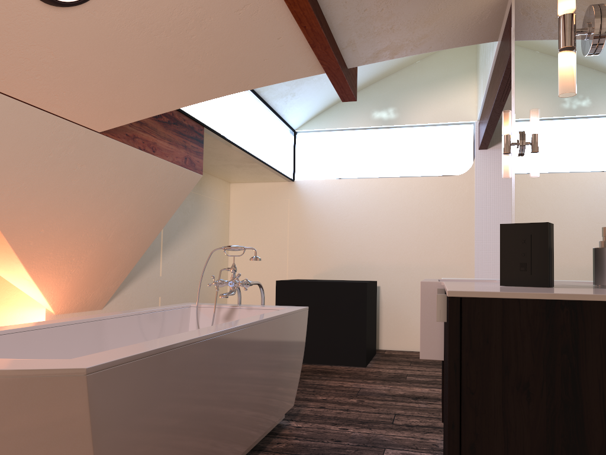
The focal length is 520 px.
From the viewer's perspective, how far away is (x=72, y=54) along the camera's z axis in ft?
6.79

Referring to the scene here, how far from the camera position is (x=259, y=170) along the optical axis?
5503mm

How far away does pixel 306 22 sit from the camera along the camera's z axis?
248 centimetres

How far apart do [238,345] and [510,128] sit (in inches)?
65.5

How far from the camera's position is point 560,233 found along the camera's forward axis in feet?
5.57

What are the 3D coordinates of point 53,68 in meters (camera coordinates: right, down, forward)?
(-0.99, -0.71, 2.08)

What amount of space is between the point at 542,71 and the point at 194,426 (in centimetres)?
183

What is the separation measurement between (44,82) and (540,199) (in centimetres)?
204

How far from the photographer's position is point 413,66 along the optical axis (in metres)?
5.96

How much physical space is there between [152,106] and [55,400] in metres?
1.84

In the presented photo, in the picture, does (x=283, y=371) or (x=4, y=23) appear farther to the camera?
(x=283, y=371)

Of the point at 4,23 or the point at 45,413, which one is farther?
the point at 4,23

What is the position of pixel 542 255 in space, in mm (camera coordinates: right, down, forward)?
(590, 16, 1289)

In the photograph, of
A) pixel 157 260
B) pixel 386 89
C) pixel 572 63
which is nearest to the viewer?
pixel 572 63

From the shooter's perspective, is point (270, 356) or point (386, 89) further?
point (386, 89)

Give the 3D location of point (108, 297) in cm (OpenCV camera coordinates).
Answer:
(-145, 36, 390)

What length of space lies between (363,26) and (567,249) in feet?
5.88

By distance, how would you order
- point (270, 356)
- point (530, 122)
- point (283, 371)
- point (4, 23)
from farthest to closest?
point (283, 371), point (270, 356), point (530, 122), point (4, 23)

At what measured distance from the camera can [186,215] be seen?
17.3 feet

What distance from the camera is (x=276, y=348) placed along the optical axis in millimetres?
2596

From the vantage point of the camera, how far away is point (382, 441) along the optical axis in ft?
8.97

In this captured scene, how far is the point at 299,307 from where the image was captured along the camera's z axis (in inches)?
124

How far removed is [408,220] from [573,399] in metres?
4.96
